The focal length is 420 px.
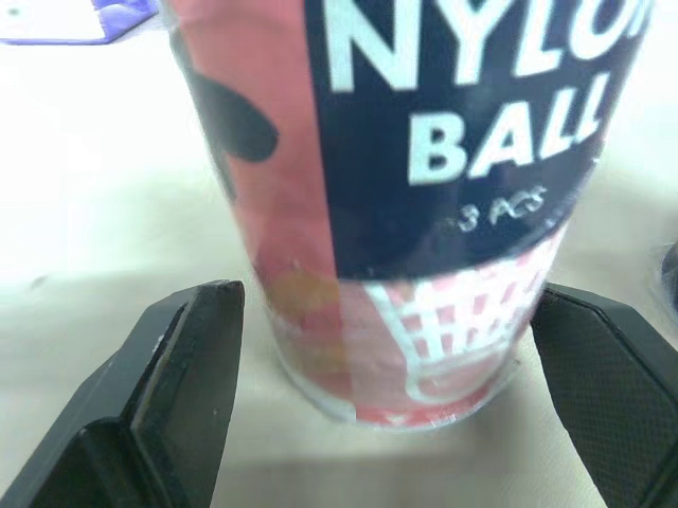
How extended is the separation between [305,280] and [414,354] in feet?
0.074

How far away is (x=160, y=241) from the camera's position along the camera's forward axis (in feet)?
0.451

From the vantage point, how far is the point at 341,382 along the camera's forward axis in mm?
81

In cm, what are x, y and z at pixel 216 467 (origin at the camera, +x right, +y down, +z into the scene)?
(-2.3, 3.9, 7.6)

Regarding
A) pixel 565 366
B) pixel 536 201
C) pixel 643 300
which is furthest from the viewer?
pixel 643 300

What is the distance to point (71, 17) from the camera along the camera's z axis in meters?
0.296

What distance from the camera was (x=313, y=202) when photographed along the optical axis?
54mm

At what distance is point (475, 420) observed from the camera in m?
0.091

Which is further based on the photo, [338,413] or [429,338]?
[338,413]

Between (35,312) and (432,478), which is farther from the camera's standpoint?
(35,312)

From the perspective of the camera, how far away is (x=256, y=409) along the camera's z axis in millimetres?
94

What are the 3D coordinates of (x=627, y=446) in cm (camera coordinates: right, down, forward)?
(4.5, 3.0, 6.5)

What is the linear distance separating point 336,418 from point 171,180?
0.388 feet

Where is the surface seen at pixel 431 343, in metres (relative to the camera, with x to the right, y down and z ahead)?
(0.015, 0.014, 0.068)

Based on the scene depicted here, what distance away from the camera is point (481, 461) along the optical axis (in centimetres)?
8.5

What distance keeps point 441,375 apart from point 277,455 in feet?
0.128

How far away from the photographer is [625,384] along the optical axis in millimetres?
65

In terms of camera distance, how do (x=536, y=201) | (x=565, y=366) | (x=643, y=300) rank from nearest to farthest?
(x=536, y=201), (x=565, y=366), (x=643, y=300)

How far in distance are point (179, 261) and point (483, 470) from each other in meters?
0.101

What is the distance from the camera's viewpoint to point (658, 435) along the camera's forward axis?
0.060 metres

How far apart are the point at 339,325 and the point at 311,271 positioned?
11 mm

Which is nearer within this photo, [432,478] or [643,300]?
[432,478]
